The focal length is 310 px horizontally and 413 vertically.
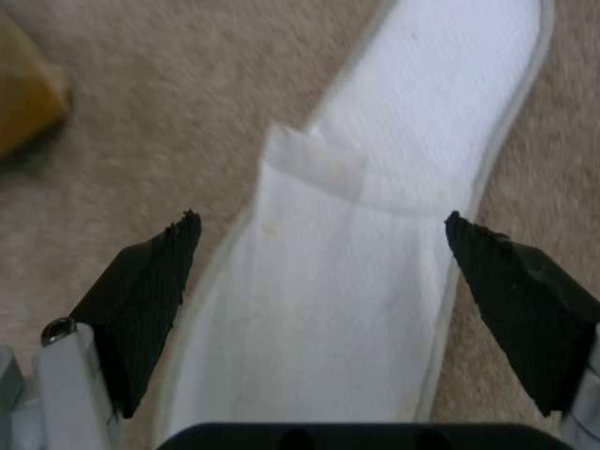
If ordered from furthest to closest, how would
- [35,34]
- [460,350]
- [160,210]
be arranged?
[35,34] > [160,210] > [460,350]

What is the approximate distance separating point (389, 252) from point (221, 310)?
0.278ft

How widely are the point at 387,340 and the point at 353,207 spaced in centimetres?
5.1

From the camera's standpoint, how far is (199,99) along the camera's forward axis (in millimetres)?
176

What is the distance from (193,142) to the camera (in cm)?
16.9

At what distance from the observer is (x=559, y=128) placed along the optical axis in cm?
15.4

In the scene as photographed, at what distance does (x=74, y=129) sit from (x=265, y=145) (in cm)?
11.6

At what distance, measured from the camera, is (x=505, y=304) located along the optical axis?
90 millimetres

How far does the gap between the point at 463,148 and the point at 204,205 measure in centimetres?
13.8

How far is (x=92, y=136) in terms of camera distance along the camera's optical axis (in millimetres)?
175

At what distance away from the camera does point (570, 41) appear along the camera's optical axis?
0.167m

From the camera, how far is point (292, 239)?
153 mm

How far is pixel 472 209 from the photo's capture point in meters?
0.150

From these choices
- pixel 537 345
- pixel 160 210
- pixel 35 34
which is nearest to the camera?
pixel 537 345

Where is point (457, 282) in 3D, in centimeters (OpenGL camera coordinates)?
(7.4, -2.0, -14.3)

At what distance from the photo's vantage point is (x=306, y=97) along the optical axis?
0.171m

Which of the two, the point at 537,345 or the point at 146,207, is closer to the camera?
the point at 537,345

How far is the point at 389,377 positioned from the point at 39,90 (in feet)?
0.710

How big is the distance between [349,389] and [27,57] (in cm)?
21.3

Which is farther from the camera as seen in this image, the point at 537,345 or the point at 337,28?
the point at 337,28

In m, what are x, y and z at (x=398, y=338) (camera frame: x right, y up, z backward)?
(0.045, -0.039, -0.139)

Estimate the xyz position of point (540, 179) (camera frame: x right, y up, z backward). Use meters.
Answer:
(0.118, 0.017, -0.149)
